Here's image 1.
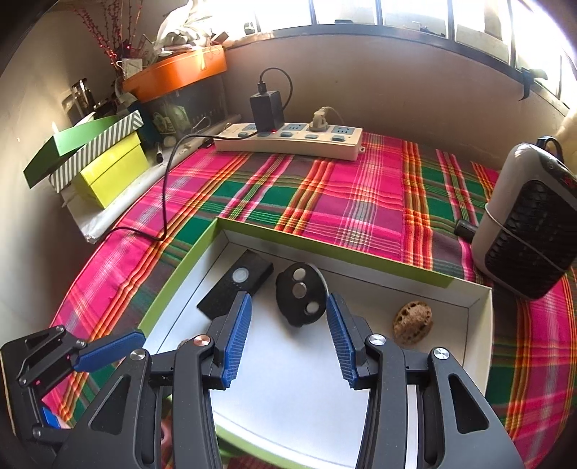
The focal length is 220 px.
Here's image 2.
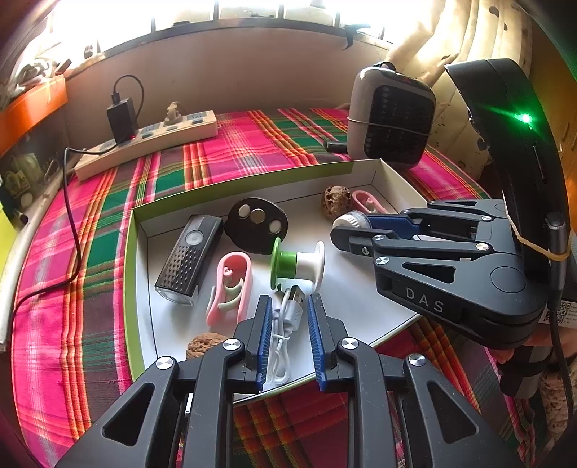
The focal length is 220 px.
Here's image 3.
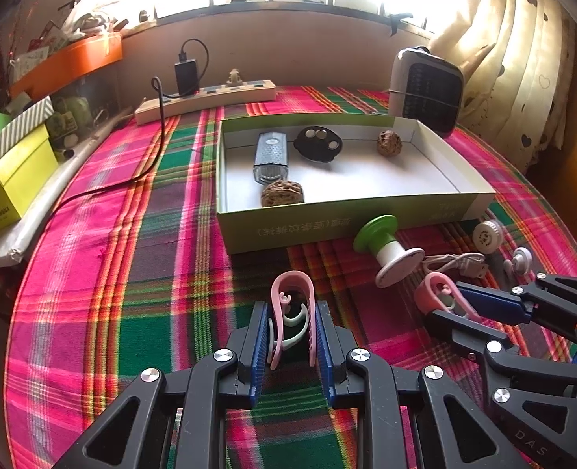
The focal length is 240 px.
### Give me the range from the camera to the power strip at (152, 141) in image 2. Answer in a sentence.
In camera coordinates, the power strip at (152, 141) in image 2 has a depth of 25.6 centimetres.

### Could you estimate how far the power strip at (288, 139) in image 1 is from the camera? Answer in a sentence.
As far as I can tell, the power strip at (288, 139) in image 1 is 30.9 centimetres from the camera.

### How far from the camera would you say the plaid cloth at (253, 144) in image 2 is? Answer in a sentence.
The image puts the plaid cloth at (253, 144) in image 2 at a depth of 28.6 centimetres.

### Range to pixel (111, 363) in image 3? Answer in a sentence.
The depth of pixel (111, 363) in image 3 is 9.7 centimetres.

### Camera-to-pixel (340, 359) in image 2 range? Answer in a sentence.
Seen from the camera, pixel (340, 359) in image 2 lies at a depth of 7.4 centimetres.

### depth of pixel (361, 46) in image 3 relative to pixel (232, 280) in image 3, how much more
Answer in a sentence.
Along the depth axis, pixel (361, 46) in image 3 lies beyond pixel (232, 280) in image 3 by 30.8 centimetres.

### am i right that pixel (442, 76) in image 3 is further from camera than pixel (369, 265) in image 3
yes

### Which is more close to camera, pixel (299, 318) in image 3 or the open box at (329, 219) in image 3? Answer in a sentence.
Looking at pixel (299, 318) in image 3 and the open box at (329, 219) in image 3, what sits nearer the lens is pixel (299, 318) in image 3.

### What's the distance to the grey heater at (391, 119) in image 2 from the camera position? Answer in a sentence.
Along the camera's viewing axis, the grey heater at (391, 119) in image 2 is 20.9 centimetres out.

